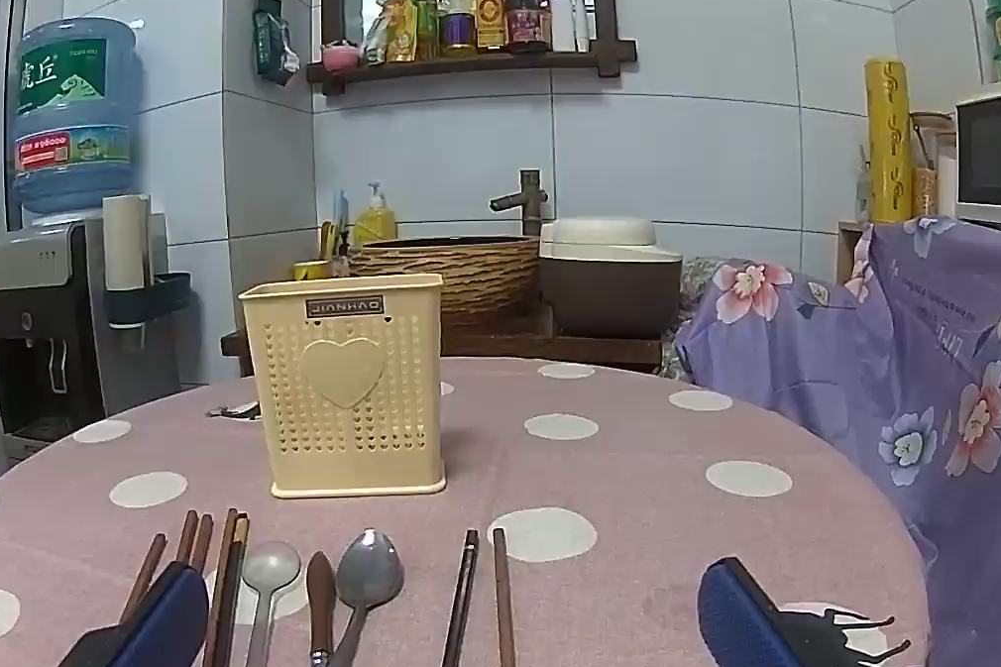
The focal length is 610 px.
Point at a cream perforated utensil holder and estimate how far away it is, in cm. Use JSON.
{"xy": [342, 389], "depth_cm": 42.9}
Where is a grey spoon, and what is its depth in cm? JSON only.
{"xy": [265, 624], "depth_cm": 30.2}
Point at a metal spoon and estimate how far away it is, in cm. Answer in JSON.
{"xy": [350, 624], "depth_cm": 29.9}
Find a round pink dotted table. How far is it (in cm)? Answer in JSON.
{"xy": [648, 445], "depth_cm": 52.5}
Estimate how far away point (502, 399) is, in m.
0.665
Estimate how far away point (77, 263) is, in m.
0.906
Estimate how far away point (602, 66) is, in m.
1.204
